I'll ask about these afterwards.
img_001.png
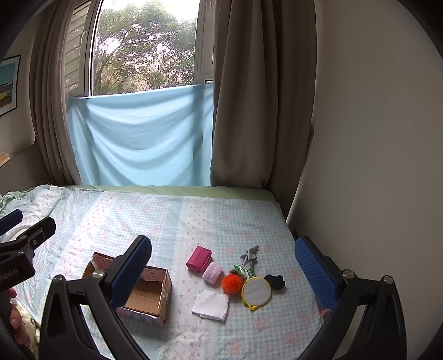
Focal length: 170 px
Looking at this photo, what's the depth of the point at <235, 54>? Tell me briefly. Close to 25.8 in.
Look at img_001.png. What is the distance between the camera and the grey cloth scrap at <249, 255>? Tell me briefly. Around 24.5 in.
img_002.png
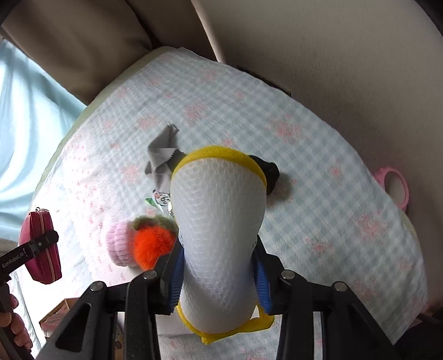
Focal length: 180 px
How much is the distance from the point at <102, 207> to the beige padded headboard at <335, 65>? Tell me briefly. 23.4 in
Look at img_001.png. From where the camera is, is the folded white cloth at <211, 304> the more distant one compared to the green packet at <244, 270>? no
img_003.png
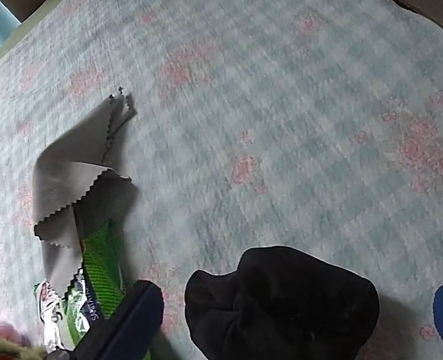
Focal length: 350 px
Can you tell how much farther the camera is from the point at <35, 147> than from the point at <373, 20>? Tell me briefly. Around 4.8 in, I think.
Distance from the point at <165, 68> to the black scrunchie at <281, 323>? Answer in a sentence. They're about 8.1 in apart.
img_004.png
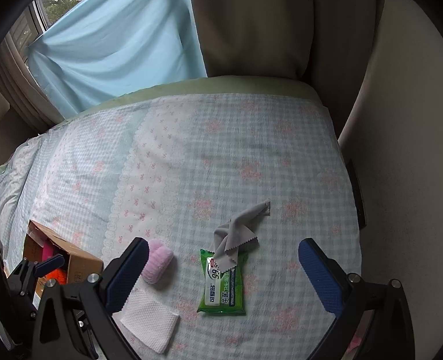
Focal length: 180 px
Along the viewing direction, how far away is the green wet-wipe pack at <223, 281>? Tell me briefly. 9.3 in from the camera.
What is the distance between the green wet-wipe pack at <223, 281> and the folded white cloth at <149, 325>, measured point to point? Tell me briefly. 7.1 in or so.
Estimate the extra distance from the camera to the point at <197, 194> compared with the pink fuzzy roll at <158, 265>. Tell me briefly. Approximately 3.7 in.
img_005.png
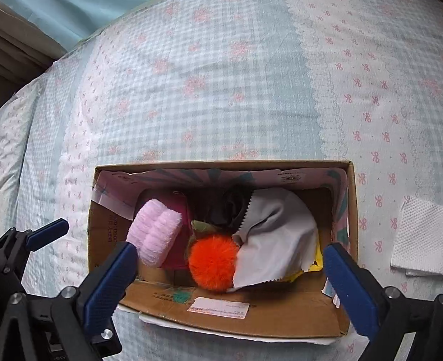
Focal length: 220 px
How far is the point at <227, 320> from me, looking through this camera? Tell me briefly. Approximately 7.8 in.
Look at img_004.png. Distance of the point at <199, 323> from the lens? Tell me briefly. About 9.1 in from the camera.
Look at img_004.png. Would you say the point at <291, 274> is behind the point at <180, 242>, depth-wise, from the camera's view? no
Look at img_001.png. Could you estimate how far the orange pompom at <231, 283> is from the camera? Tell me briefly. Depth: 20.0 in.
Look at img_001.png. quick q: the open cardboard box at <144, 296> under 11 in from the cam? no
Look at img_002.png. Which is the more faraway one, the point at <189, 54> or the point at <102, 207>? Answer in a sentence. The point at <189, 54> is further away.
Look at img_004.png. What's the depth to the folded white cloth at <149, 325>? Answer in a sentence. It's about 9.0 in away.
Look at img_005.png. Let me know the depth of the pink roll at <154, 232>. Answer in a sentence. The depth is 9.4 in.
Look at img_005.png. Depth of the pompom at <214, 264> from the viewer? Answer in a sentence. Its depth is about 9.5 in.
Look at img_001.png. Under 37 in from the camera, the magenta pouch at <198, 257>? yes
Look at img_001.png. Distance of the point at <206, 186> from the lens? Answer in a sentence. I'd estimate 42.6 in.
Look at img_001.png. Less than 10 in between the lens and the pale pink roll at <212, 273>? no
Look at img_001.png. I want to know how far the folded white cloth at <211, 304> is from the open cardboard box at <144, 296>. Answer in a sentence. It's about 9.5 in.
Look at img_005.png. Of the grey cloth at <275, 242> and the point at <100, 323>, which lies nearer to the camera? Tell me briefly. The point at <100, 323>, I think.
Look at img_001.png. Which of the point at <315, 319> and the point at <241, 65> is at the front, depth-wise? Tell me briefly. Looks like the point at <315, 319>.
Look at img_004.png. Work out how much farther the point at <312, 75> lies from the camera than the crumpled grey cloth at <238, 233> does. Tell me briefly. Looks like 8.6 in.
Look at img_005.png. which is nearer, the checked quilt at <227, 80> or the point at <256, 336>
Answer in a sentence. The point at <256, 336> is nearer.
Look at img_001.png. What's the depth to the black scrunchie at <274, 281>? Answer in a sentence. The camera is 20.7 in from the black scrunchie at <274, 281>.
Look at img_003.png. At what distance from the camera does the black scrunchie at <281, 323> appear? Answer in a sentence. The depth is 4.1 in.
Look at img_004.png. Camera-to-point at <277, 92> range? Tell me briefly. 18.7 in, roughly.
